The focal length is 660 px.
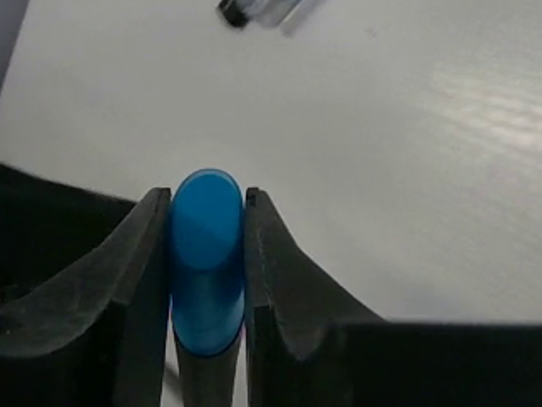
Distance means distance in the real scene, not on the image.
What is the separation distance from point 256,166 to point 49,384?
0.36 metres

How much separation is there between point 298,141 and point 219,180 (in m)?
0.24

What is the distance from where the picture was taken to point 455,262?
309 mm

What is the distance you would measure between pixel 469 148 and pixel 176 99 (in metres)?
0.22

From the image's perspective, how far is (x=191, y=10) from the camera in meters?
0.46

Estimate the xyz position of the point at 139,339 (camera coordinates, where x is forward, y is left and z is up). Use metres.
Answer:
(0.070, 0.014, -0.014)

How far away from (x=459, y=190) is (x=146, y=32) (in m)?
0.29

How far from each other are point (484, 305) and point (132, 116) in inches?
11.75

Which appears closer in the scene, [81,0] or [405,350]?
[405,350]

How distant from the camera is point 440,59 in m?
0.32

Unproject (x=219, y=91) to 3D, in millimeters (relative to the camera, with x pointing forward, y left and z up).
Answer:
(429, 34, 74)

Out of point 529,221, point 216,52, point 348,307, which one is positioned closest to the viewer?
point 348,307

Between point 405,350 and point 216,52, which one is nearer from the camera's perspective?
point 405,350

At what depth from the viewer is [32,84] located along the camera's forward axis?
0.61 meters

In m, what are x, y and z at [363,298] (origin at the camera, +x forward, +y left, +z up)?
(0.341, -0.046, -0.047)

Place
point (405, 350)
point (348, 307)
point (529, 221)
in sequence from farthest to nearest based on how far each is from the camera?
point (529, 221) → point (348, 307) → point (405, 350)

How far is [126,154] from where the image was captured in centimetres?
49.5

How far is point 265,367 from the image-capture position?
0.111 ft

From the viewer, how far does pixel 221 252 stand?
106 millimetres

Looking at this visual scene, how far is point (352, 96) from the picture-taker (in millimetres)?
356

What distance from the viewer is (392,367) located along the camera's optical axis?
0.112 ft

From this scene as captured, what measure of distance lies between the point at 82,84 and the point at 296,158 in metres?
0.26
